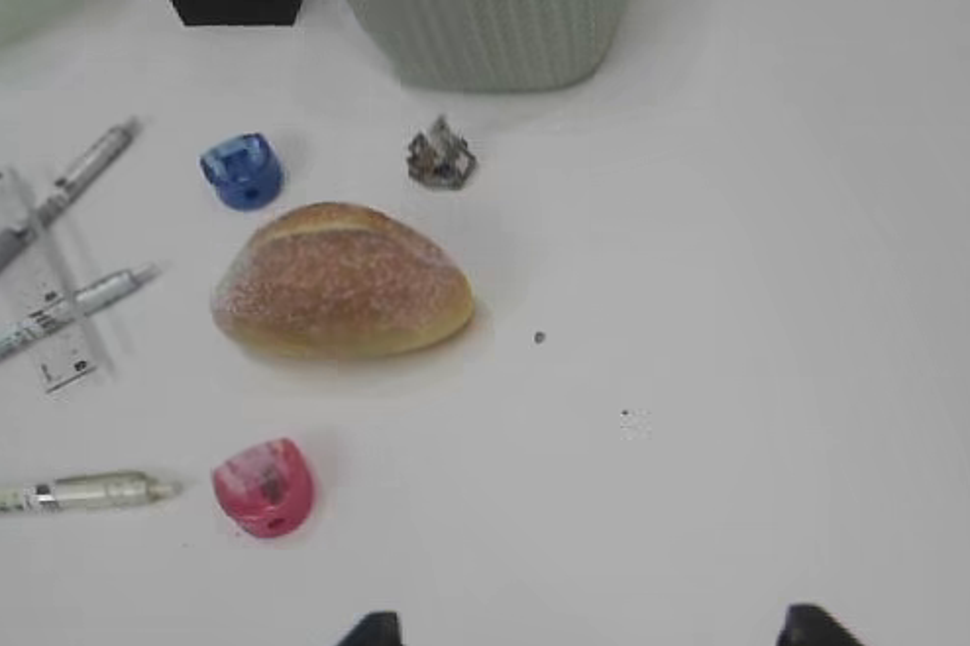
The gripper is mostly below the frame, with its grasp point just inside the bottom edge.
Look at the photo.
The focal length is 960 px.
Seen from the wrist camera, the pink sharpener near (x=264, y=489) is offset from the fingertips by 5 in to the left.
The arm's lateral step to align the jaws with the bread near (x=334, y=283) is 4 in to the left.
